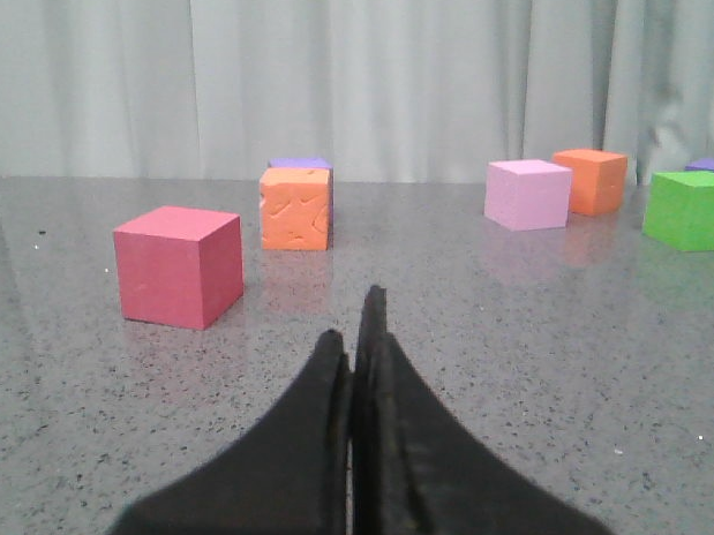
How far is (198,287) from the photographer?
358 mm

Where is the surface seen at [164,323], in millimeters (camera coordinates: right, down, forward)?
(-126, 36, 375)

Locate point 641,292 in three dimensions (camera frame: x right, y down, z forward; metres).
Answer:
(0.216, 0.019, 0.431)

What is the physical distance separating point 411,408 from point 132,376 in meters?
0.27

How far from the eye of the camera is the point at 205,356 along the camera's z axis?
33.9 cm

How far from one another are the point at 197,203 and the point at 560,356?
0.47m

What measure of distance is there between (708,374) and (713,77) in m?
0.58

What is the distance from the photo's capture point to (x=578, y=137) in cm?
75.5

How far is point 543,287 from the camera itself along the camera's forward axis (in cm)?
43.9

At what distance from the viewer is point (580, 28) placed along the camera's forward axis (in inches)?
27.64

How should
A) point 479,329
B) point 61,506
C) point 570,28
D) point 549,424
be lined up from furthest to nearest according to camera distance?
point 570,28 → point 479,329 → point 549,424 → point 61,506

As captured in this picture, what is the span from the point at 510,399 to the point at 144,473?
0.18 m

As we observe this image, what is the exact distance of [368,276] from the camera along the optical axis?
457mm

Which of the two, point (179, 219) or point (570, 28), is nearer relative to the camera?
point (179, 219)

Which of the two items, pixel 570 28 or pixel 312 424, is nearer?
pixel 312 424

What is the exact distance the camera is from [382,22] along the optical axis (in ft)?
2.37

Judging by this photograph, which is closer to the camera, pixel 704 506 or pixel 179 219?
pixel 704 506

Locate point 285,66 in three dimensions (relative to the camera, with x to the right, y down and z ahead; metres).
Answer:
(-0.094, -0.264, 0.735)

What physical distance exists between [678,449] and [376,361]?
0.739ft

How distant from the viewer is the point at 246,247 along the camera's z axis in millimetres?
519

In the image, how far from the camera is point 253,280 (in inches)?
17.61

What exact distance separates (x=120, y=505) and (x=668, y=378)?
0.931 feet

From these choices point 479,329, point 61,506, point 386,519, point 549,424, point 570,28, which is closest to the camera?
point 386,519
